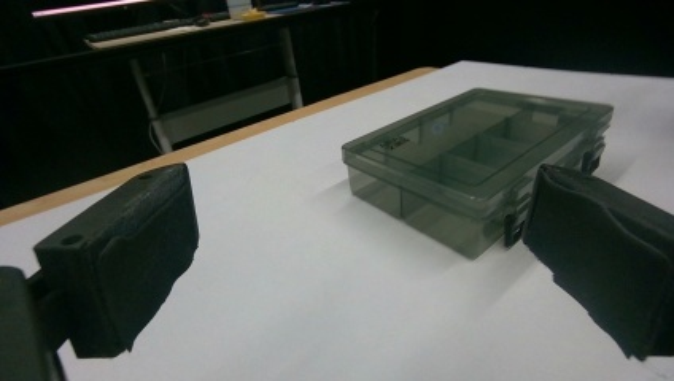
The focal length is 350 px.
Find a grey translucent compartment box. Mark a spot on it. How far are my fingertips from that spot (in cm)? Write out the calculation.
Where the fingertips would meet: pixel (367, 196), depth ≈ 11.2 cm
Grey translucent compartment box: pixel (442, 167), depth ≈ 24.5 cm
Forward = object depth − fingertip depth = 24.5 − 11.2 = 13.3 cm
Right of the fingertips ≈ 6.5 cm
Down from the fingertips ≈ -1.9 cm
Distance = √(forward² + right² + down²) = √(13.3² + 6.5² + (-1.9)²) = 14.9 cm
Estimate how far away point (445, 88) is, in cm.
54.9
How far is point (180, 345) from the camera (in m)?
0.196
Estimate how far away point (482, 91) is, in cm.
37.6
